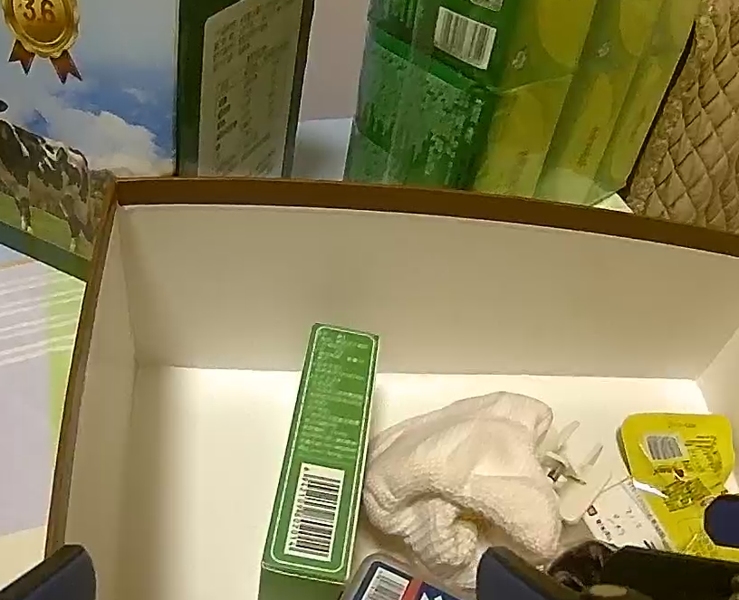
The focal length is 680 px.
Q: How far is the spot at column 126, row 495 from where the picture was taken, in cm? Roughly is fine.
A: Its depth is about 28 centimetres.
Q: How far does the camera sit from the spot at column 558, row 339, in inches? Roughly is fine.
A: It's 13 inches away.
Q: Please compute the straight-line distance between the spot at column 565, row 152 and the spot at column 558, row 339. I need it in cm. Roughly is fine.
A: Approximately 14 centimetres.
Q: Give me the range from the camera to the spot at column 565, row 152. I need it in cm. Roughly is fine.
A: Estimated at 41 centimetres.
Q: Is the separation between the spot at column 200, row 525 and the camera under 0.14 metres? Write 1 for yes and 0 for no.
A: 0
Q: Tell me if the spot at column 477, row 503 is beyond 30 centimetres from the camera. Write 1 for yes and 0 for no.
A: 0
